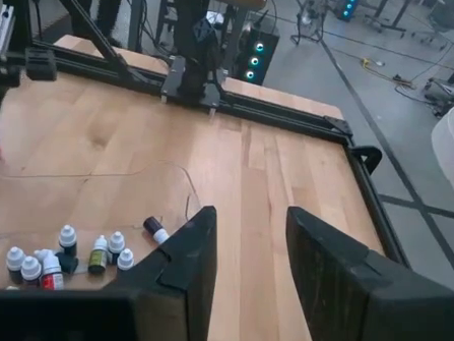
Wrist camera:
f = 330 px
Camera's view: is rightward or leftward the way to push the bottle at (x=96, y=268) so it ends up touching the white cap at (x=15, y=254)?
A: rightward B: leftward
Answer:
B: leftward
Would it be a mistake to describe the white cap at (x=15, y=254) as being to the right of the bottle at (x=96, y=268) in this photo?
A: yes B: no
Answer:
A: yes
